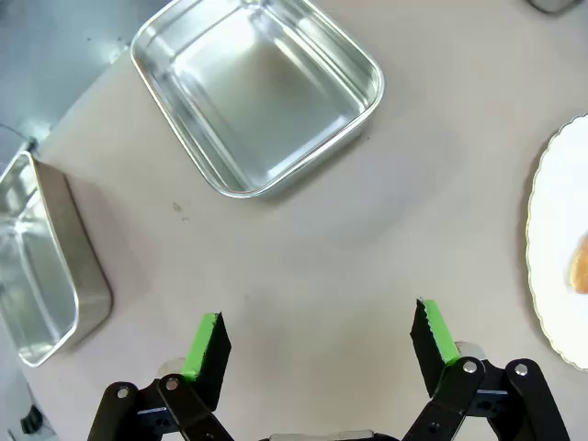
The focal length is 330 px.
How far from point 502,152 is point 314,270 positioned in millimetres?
173

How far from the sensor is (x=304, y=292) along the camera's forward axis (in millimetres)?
239

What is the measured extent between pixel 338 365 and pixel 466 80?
0.809 feet

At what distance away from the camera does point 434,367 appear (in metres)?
0.103

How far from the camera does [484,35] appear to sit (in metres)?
0.228

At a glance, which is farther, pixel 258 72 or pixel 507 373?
pixel 258 72

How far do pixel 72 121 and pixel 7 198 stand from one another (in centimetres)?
11.2

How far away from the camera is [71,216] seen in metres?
0.263

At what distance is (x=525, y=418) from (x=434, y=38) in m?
0.280

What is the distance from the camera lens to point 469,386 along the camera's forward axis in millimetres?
79

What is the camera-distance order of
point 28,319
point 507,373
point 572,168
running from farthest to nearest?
point 28,319, point 572,168, point 507,373

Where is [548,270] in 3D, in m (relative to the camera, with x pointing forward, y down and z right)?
(0.197, 0.034, 0.191)

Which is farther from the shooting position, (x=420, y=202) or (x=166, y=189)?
(x=166, y=189)

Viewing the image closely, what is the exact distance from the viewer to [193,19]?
9.47 inches

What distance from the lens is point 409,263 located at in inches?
8.97

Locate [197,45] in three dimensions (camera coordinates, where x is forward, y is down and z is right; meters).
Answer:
(0.259, -0.160, -0.086)

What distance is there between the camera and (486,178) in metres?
0.222

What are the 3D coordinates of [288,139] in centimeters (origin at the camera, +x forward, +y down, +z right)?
(24.5, -6.5, -0.4)

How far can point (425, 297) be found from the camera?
22.4 centimetres

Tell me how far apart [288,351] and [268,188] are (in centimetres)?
12.3

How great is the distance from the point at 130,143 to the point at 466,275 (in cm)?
30.2

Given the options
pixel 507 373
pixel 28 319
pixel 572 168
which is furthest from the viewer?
pixel 28 319

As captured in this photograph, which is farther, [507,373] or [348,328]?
[348,328]
